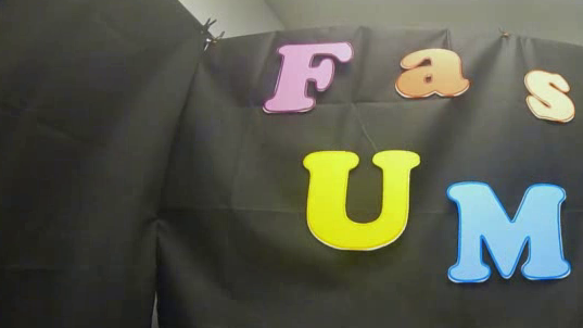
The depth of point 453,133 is 949 mm.
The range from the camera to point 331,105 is 1114 mm.
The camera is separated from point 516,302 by 673 mm.
